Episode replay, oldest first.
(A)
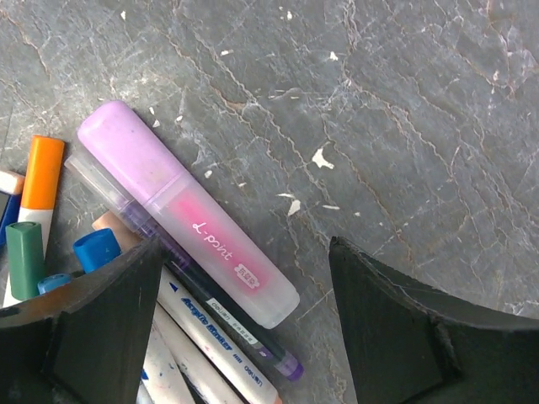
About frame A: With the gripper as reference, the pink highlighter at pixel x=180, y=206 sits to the left.
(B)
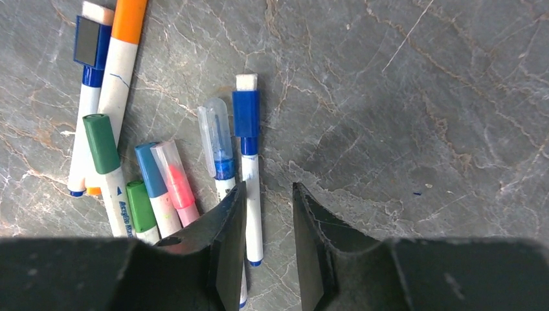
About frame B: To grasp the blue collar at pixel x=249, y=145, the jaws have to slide left.
